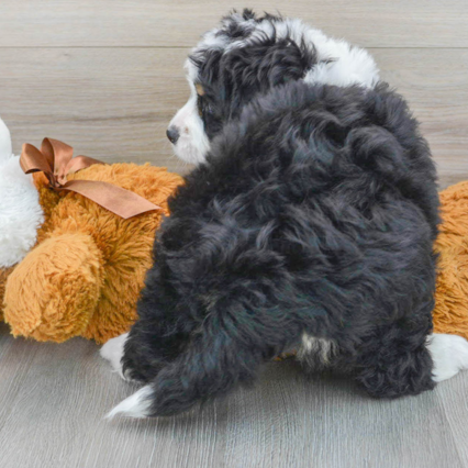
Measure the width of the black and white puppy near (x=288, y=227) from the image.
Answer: 6.8in.
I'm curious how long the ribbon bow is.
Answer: 4.5in.
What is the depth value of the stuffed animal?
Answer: 28.8in.
